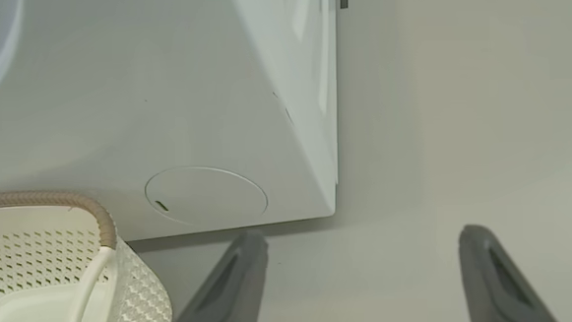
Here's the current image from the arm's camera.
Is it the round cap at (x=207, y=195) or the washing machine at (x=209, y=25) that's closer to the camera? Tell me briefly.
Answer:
The washing machine, I think.
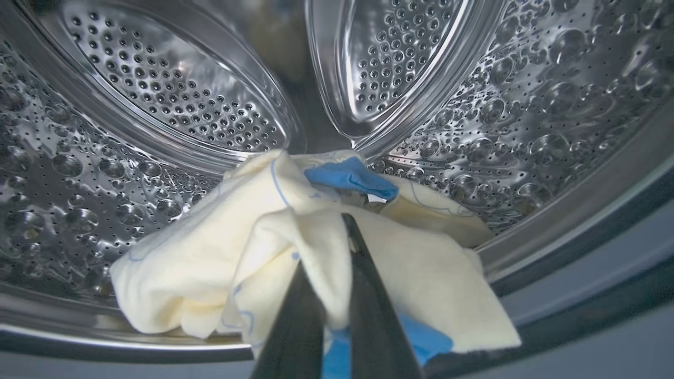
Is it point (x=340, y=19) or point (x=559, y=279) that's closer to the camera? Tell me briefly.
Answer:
Point (x=559, y=279), I think.
